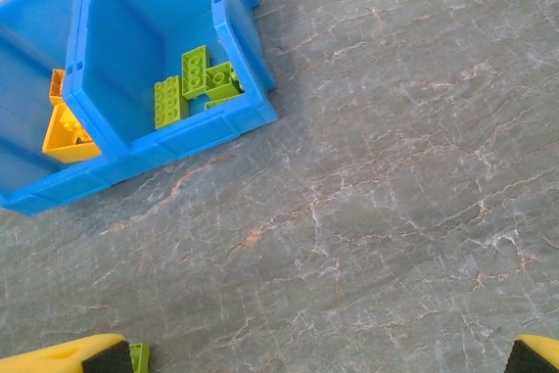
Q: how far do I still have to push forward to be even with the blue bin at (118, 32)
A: About 37.6 cm along the axis.
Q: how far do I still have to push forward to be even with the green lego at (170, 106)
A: About 35.0 cm along the axis.
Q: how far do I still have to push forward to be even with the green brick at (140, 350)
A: About 17.3 cm along the axis.
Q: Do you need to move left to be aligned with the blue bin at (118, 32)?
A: yes
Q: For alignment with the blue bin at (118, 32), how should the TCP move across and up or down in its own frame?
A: The in-plane displacement from the gripper axis to the blue bin at (118, 32) amounts to 21.2 cm left and 6.4 cm up.
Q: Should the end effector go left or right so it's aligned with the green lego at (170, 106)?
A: The answer is left.
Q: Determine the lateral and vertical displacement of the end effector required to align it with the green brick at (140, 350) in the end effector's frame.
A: Aligning the claw with the green brick at (140, 350) in the gripper's own frame takes 15.4 cm left and 18.3 cm down.
